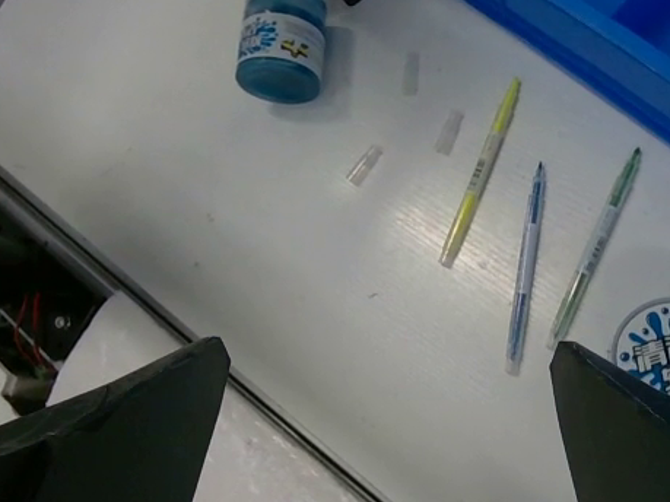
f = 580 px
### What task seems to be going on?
The robot seems to be handling pens and their clear caps on a white table.

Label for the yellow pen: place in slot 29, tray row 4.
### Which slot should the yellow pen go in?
The yellow pen should go in slot 29.

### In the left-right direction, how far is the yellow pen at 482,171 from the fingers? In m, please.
0.056 m to the right.

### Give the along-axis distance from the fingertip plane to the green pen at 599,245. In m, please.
Roughly 0.175 m.

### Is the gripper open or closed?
It is open.

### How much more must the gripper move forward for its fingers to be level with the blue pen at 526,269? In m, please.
Roughly 0.172 m.

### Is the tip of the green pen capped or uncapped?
Uncapped

